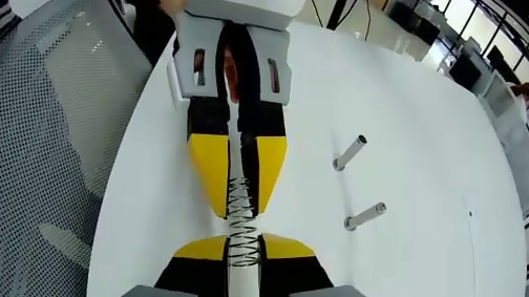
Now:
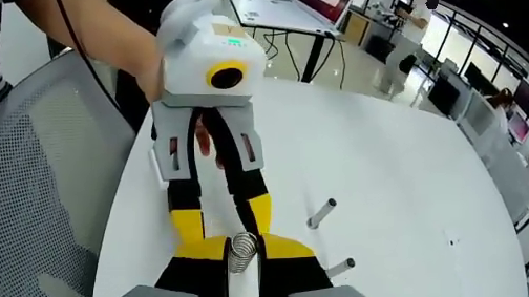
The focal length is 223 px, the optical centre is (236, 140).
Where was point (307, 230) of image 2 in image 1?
[332, 171]
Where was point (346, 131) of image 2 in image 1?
[373, 80]
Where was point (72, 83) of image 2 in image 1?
[87, 15]
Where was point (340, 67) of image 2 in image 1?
[363, 29]
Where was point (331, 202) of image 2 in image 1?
[361, 138]
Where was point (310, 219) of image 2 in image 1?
[335, 160]
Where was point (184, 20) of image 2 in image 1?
out of view
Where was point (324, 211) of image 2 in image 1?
[353, 150]
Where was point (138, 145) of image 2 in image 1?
[155, 79]
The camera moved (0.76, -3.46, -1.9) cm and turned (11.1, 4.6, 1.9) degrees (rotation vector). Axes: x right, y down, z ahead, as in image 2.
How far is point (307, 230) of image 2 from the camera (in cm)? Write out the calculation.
Same point in image 1: (332, 171)
Lens distortion: too large to triangulate
Depth ~ 26.3 cm
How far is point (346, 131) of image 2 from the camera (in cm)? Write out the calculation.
Same point in image 1: (373, 80)
Lens distortion: too large to triangulate
Depth ~ 43.8 cm
